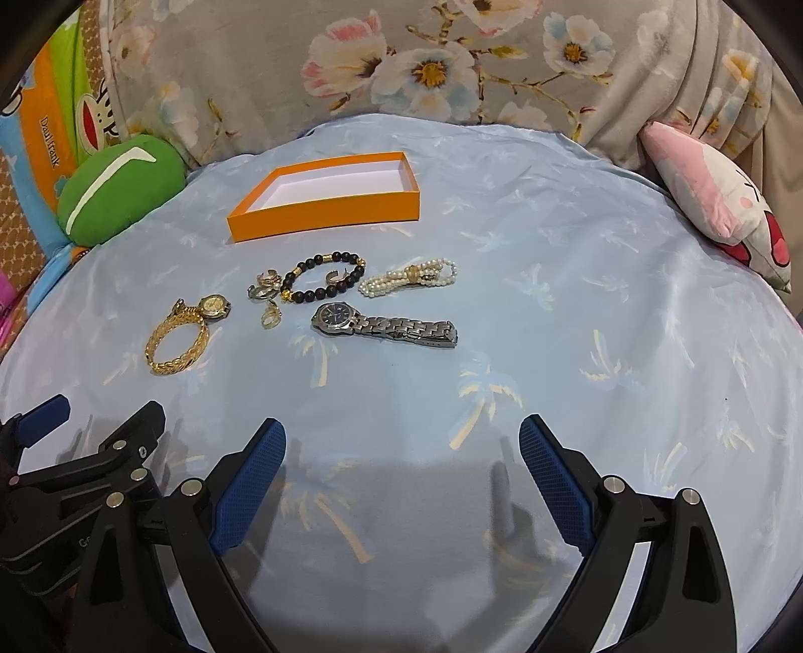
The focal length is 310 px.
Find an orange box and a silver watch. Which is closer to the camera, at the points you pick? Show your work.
Orange box: at (389, 182), depth ≈ 39.8 cm
Silver watch: at (336, 318), depth ≈ 19.2 cm
Comparison: 19.2 < 39.8
Answer: silver watch
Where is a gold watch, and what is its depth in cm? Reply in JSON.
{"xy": [213, 307], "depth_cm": 20.4}
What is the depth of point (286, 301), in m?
0.217
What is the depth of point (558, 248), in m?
0.264
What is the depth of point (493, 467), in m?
0.127
